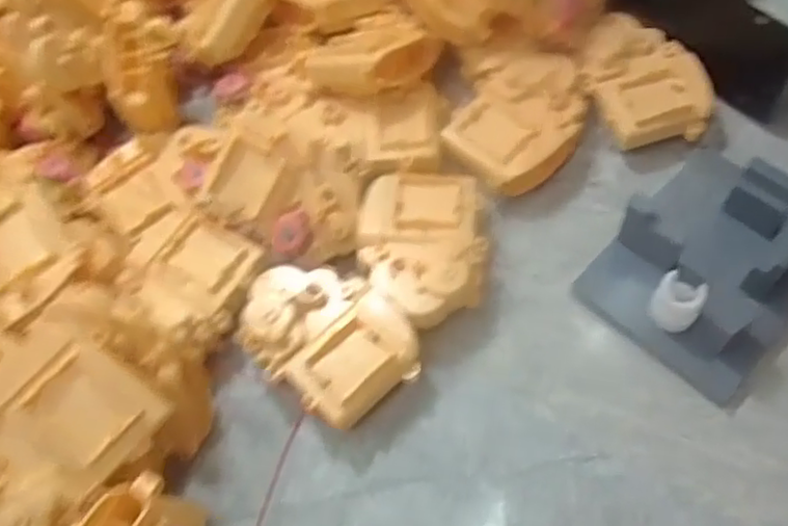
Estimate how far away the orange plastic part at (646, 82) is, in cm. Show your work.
Opposite edges: (583, 85), (712, 86)
Physical size ~ 8.7 cm
Apparent size = sqrt((712 - 583)**2 + (86 - 85)**2) = 129 px
Focal length ~ 680 px
Distance = focal length * physical size / apparent size = 680 * 8.7 / 129 = 45.9 cm
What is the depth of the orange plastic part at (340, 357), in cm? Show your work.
Opposite edges: (264, 271), (388, 396)
Physical size ~ 10.0 cm
Apparent size = sqrt((388 - 264)**2 + (396 - 271)**2) = 176 px
Distance = focal length * physical size / apparent size = 680 * 10.0 / 176 = 38.6 cm
